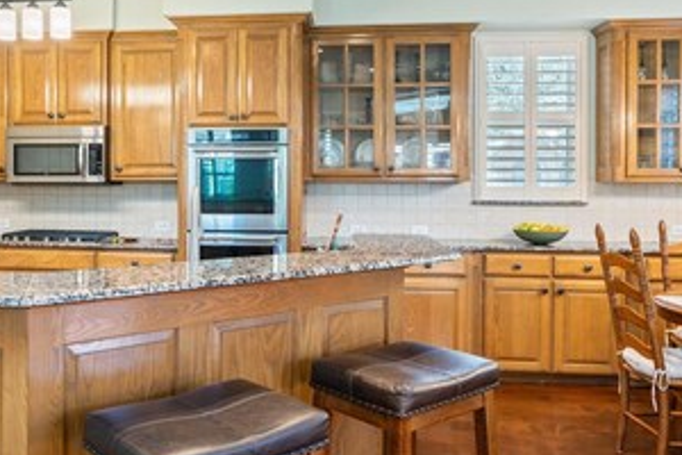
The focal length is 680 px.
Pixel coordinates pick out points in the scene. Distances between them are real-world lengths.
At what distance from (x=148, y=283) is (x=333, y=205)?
10.9ft

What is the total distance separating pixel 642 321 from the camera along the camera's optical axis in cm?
324

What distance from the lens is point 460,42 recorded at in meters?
4.59

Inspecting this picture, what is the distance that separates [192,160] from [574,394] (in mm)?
2733

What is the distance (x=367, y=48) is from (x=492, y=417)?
121 inches

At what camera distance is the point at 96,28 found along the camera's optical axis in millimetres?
4496

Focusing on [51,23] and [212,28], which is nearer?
[51,23]

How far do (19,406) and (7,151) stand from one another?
11.4ft

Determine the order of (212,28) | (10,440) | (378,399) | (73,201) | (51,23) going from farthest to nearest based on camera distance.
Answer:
(73,201) > (212,28) > (51,23) > (378,399) > (10,440)

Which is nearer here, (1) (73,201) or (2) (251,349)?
(2) (251,349)

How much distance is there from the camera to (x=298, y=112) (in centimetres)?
416

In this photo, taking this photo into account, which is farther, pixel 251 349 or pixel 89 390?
pixel 251 349

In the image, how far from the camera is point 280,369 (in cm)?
213

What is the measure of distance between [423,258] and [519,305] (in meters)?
2.23

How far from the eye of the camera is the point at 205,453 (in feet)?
4.67

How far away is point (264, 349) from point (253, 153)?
2267mm

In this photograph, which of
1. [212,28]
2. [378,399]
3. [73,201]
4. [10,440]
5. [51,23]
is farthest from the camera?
[73,201]

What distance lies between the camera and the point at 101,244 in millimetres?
4333

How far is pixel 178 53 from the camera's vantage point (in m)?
4.33

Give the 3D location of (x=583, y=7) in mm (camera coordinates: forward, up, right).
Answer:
(4613, 1470, 1584)

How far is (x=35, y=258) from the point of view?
4.35 m

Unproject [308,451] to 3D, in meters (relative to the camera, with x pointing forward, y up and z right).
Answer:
(1.60, -0.50, -0.08)

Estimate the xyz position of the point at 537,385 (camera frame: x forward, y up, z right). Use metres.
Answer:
(4.59, -0.98, 1.21)
